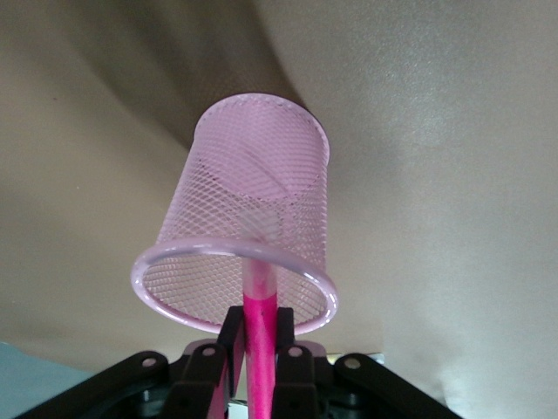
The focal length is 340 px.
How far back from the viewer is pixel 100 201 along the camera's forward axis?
25.8cm

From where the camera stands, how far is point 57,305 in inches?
17.99

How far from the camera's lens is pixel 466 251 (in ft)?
0.89

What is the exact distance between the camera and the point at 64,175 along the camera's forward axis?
0.776 ft

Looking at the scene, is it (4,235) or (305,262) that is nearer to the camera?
(305,262)

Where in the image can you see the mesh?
(254, 201)

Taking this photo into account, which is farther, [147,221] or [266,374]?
[147,221]

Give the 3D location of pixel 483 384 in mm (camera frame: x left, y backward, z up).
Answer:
(-374, -620, -317)

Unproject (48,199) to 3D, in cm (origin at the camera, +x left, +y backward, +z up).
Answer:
(18.2, -26.2, 1.1)

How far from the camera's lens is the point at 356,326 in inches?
16.90

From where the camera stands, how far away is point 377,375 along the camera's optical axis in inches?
4.09

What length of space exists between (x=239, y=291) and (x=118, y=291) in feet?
0.90

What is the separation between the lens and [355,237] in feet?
0.88

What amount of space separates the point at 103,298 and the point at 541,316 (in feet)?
1.66

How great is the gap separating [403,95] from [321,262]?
0.09 metres

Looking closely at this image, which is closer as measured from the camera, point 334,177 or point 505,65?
point 505,65

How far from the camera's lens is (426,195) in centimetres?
22.2

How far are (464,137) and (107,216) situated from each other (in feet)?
0.86
